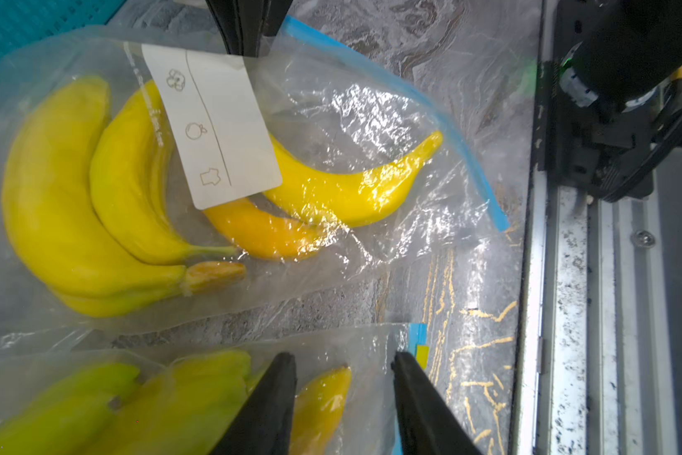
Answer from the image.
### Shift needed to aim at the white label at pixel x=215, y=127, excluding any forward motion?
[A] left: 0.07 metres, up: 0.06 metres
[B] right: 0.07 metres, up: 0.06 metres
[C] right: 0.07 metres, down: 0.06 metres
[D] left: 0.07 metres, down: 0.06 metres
A

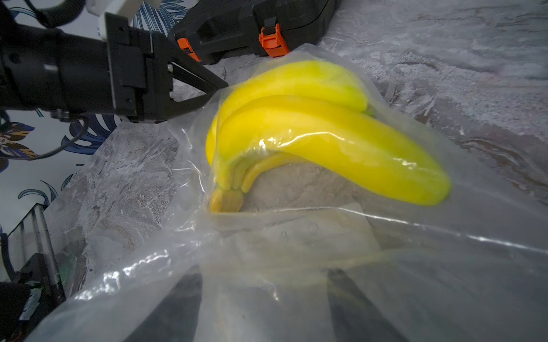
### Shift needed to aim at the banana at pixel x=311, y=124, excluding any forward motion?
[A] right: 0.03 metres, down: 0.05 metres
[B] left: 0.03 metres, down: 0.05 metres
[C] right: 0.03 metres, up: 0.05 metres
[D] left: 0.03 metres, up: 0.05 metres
C

